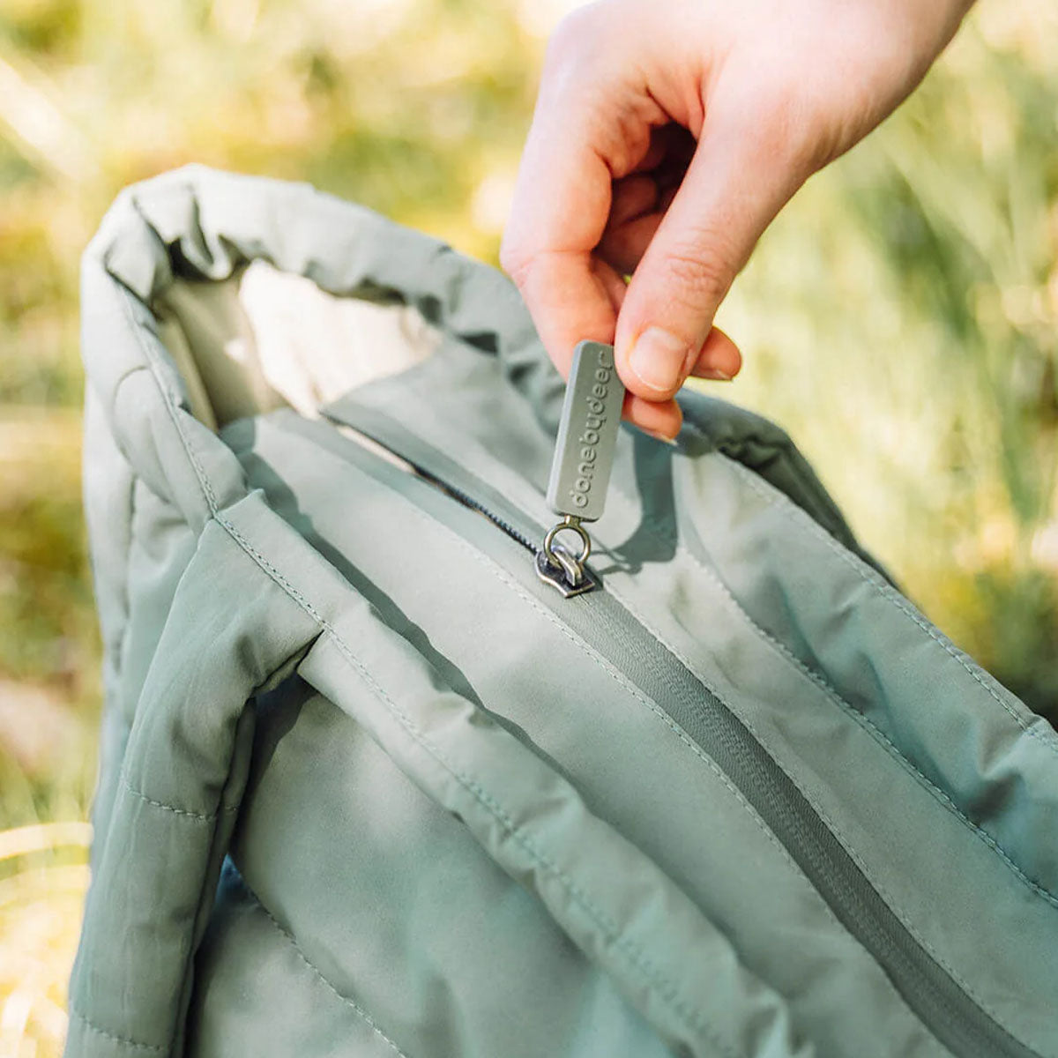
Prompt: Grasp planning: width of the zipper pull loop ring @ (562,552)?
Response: 1.1cm.

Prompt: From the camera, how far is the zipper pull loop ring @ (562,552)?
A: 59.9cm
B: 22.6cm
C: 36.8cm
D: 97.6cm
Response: C: 36.8cm

